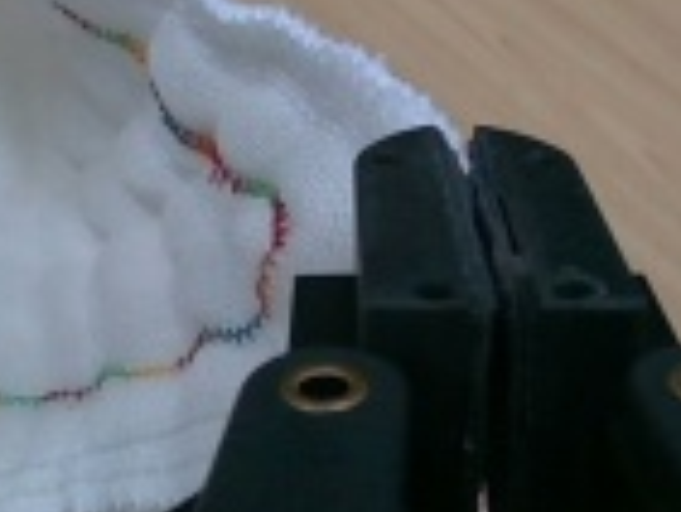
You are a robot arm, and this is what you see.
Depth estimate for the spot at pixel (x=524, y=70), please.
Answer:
The depth is 0.406 meters.
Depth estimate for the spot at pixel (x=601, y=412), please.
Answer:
The depth is 0.078 meters.
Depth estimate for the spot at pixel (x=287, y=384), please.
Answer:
The depth is 0.071 meters.
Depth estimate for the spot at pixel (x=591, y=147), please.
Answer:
The depth is 0.385 meters.
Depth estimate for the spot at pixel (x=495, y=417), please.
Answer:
The depth is 0.084 meters.
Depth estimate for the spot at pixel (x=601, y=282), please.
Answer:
The depth is 0.079 meters.
